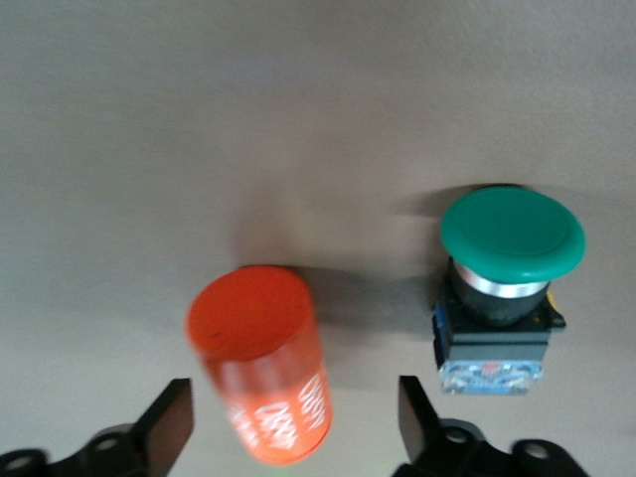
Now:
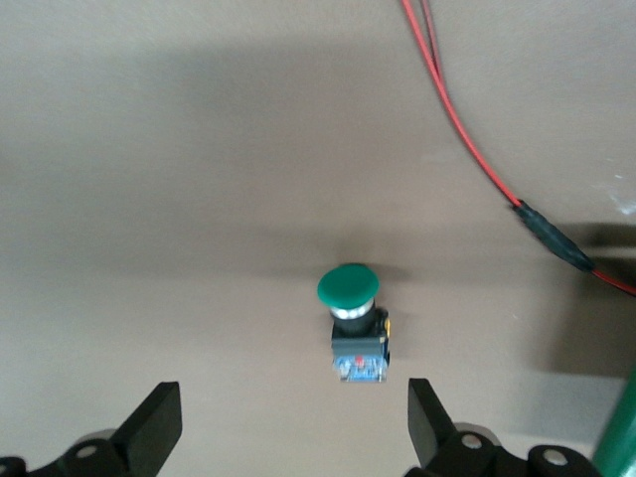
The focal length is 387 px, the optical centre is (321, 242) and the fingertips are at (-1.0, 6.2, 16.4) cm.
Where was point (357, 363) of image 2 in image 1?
[486, 369]
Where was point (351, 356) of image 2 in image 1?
[481, 359]
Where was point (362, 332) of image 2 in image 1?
[513, 322]
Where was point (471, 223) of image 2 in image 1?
out of view
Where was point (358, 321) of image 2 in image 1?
[517, 303]
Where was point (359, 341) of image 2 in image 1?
[505, 337]
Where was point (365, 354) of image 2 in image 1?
[507, 357]
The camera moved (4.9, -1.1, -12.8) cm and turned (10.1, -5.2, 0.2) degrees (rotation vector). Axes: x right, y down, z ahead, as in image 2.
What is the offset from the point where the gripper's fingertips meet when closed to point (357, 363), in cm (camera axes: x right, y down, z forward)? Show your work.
Same point in image 1: (486, 369)
Lens distortion: small
Corrected for the turn = (486, 369) rotated by (-10.1, 5.2, -0.2) degrees = (546, 458)
Disparity in x = 546 - 357 = 189 px
Pixels from centre = 546 - 321 = 225 px
Depth = (focal length · move right - pixels from centre · move ahead) / disparity = (387 · 4.9 - 225 · (-12.8)) / 189 = (1896.3 - (-2880)) / 189 = 4776.3 / 189 = 25.3 cm
Right of the camera = (x - centre x) · depth / focal length = (357 - 321) · 25.3 / 387 = 2.4 cm
Down from the camera = (y - centre y) · depth / focal length = (363 - 242) · 25.3 / 387 = 7.9 cm
From the fingertips = (right, down, depth) - fingertips = (2.4, 7.9, 25.3) - (-1.0, 6.2, 16.4) = (3.4, 1.7, 8.9) cm
Would closing now pinch that exact spot? no
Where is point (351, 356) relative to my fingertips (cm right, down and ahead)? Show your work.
Same point in image 1: (481, 359)
Lens distortion: small
Corrected for the turn = (481, 359) rotated by (-10.1, 5.2, -0.2) degrees = (539, 445)
Disparity in x = 539 - 351 = 188 px
Pixels from centre = 539 - 321 = 218 px
Depth = (focal length · move right - pixels from centre · move ahead) / disparity = (387 · 4.9 - 218 · (-12.8)) / 188 = (1896.3 - (-2790.4)) / 188 = 4686.7 / 188 = 24.9 cm
Right of the camera = (x - centre x) · depth / focal length = (351 - 321) · 24.9 / 387 = 1.9 cm
Down from the camera = (y - centre y) · depth / focal length = (356 - 242) · 24.9 / 387 = 7.3 cm
From the fingertips = (right, down, depth) - fingertips = (1.9, 7.3, 24.9) - (-1.0, 6.2, 16.4) = (2.9, 1.1, 8.5) cm
Would closing now pinch that exact spot? no
